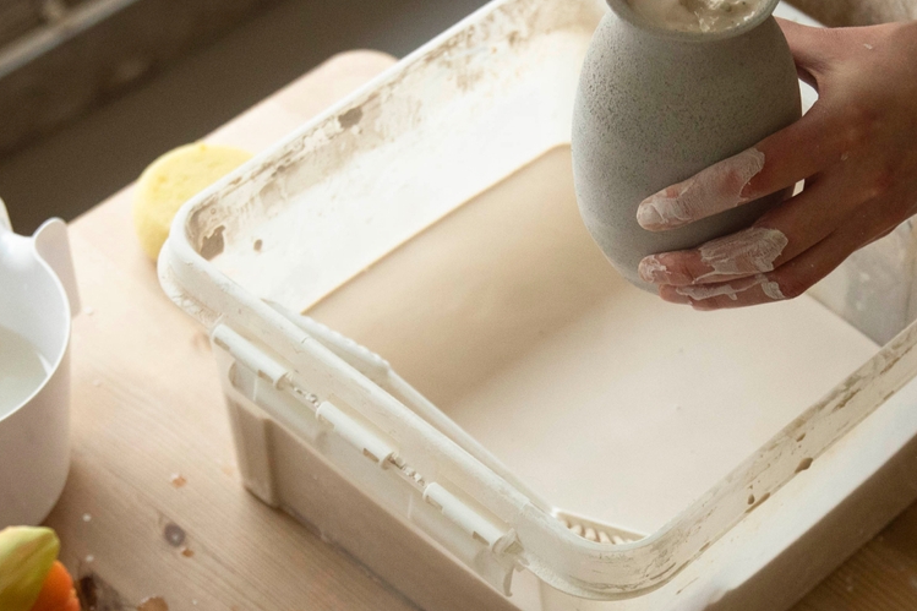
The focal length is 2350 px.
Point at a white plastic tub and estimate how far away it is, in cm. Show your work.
Location: (452, 489)
Opposite edges: (196, 202), (851, 549)
Span in the image = sqrt((851 - 196)^2 + (549 - 202)^2) = 741 px
Physical span: about 36.7 cm
Depth = focal length * physical span / span in the image = 2350 * 36.7 / 741 = 116.4 cm
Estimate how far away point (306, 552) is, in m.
1.231
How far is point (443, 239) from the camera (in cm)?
127.6
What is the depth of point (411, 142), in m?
1.270
